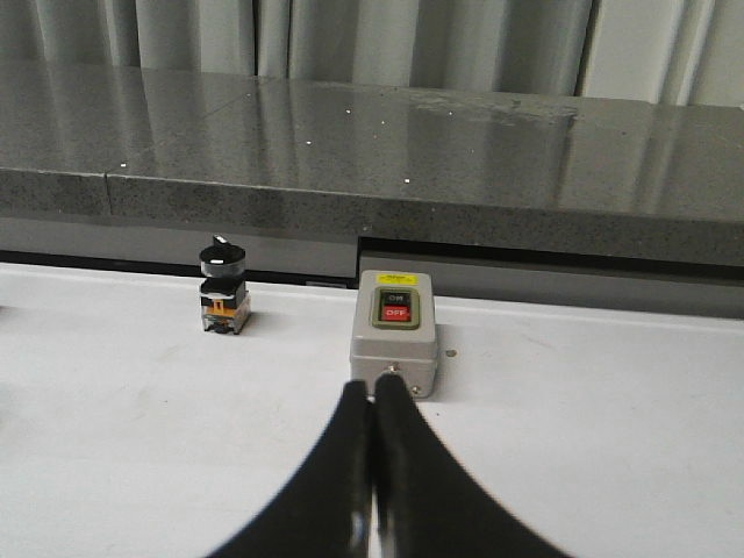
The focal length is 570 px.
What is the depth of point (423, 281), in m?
0.445
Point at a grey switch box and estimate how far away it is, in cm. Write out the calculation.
Pixel: (393, 336)
Opposite edges: (353, 329), (435, 336)
Size in the image = sqrt((435 - 353)^2 + (336 - 329)^2) = 82 px
Actual size ≈ 5.5 cm
Depth = focal length * actual size / size in the image = 570 * 5.5 / 82 = 38.2 cm
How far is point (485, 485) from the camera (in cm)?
33.3
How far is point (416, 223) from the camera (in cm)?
49.2
